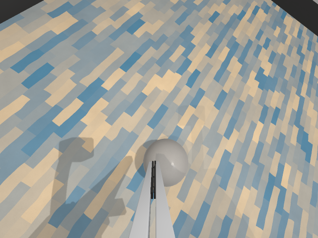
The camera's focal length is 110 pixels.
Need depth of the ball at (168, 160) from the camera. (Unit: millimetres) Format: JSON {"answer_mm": 141}
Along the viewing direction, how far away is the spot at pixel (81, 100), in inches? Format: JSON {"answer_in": 7.9}
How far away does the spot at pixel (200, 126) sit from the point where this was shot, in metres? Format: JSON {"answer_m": 0.235}
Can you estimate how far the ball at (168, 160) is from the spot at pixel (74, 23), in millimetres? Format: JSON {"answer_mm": 318}
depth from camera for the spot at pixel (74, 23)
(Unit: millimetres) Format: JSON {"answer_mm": 231}
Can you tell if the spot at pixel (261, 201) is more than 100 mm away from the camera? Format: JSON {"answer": true}
